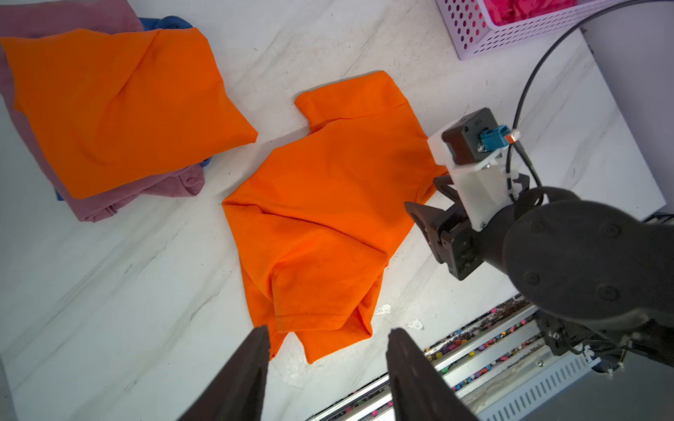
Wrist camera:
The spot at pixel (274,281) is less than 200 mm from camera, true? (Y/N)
N.
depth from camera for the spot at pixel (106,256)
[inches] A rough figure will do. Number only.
13
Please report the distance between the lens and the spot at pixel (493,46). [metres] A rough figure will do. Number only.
0.44
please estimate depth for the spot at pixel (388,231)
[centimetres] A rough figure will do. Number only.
38
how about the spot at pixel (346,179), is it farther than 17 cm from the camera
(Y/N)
Y.
